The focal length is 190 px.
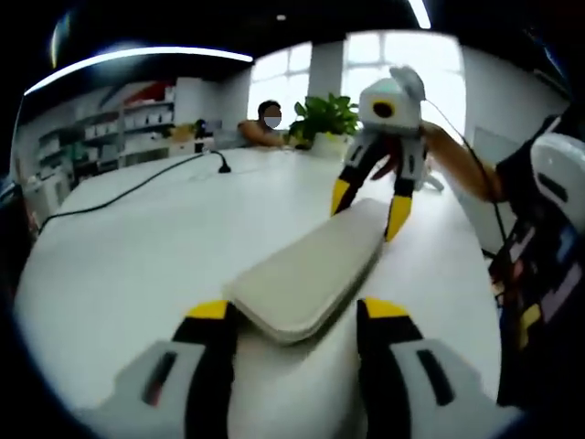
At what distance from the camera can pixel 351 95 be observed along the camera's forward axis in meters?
2.28

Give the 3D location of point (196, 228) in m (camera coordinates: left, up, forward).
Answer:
(0.123, -0.013, 0.211)

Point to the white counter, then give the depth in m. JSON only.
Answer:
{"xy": [137, 248], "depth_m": 0.154}

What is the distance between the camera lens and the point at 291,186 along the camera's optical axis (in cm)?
40.4

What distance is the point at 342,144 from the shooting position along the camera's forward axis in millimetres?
901

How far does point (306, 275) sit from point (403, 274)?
0.362ft

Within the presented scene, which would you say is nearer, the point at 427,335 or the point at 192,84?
the point at 427,335

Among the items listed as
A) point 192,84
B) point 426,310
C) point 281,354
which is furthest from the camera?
point 192,84

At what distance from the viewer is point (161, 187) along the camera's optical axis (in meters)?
0.35

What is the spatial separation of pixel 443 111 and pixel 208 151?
2.50 m

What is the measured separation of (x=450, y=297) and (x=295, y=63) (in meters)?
3.83

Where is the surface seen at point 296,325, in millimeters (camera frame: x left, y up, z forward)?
(1, -51, 81)

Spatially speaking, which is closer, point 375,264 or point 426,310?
point 426,310

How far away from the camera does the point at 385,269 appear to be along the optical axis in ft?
0.56

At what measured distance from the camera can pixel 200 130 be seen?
111.18 inches

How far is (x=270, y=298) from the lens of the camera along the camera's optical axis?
95 mm

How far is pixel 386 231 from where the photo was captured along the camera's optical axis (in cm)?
18.5

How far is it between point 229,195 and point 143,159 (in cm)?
293.0
